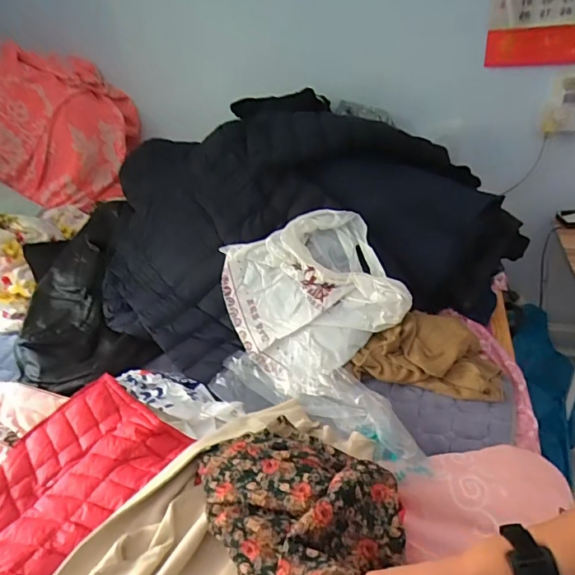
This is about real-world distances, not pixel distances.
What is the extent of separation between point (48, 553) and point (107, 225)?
86.6 centimetres

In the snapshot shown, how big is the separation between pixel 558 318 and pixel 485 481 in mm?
1204

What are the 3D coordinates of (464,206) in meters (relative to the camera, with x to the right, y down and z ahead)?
(0.406, -0.186, 1.075)

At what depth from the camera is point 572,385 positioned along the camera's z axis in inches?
53.05

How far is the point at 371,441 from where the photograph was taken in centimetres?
73.3

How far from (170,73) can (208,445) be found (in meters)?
1.095

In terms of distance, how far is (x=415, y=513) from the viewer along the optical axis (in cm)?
67.1

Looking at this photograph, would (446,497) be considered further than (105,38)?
No

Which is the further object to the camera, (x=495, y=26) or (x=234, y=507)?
(x=495, y=26)

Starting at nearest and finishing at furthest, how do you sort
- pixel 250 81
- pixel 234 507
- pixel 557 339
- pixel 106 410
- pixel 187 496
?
1. pixel 234 507
2. pixel 187 496
3. pixel 106 410
4. pixel 250 81
5. pixel 557 339

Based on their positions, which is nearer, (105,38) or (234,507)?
(234,507)

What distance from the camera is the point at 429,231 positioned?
3.518 ft

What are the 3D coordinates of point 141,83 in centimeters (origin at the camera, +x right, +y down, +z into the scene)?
(-45.3, -63.1, 144.8)

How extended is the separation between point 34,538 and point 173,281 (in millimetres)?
585

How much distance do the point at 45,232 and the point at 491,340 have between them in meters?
1.150

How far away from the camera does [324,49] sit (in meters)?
0.966

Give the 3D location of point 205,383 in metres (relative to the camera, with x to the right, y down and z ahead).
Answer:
(-0.170, 0.199, 0.967)

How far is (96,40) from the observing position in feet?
4.275

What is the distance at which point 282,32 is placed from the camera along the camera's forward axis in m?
0.948

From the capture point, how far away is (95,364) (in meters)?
1.029

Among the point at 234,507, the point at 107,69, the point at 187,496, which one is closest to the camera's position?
the point at 234,507

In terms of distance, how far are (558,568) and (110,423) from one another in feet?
2.361

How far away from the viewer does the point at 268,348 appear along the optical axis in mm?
977
